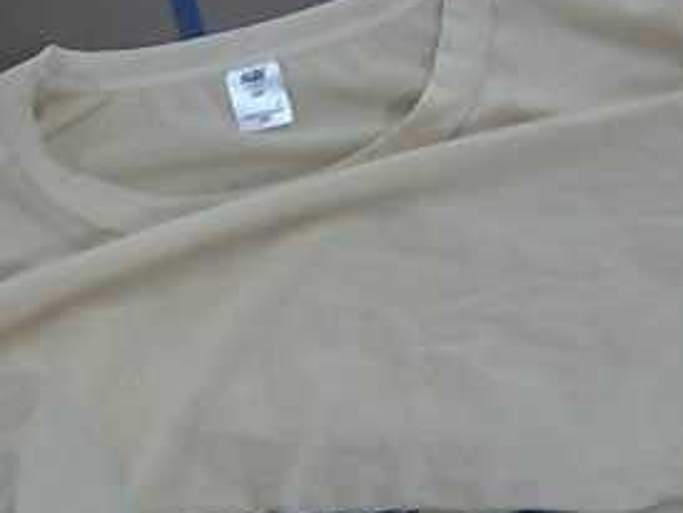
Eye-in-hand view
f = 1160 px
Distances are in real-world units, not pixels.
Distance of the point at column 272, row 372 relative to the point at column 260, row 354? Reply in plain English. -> I'd say 0.8 centimeters.
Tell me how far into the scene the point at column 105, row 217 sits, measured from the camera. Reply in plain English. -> The camera is 42.5 centimeters from the point at column 105, row 217.
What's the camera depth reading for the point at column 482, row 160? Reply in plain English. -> I'd estimate 43.1 centimeters.
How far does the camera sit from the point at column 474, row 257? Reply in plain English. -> I'd say 42.6 centimeters.
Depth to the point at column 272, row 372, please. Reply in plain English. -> The camera is 41.6 centimeters from the point at column 272, row 372.
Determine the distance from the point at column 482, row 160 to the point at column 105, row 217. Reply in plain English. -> Just about 14.0 centimeters.
